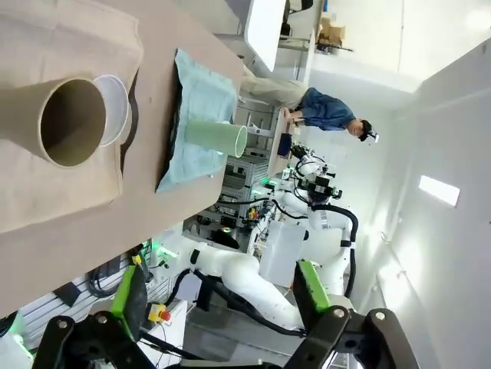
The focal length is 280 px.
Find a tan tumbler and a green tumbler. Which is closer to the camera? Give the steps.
Tan tumbler: at (54, 118), depth ≈ 27.5 cm
Green tumbler: at (225, 137), depth ≈ 70.2 cm
Compare the depths: 27.5 < 70.2
Answer: tan tumbler
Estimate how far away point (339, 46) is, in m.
3.670
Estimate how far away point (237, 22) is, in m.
2.956
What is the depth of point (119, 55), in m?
0.417
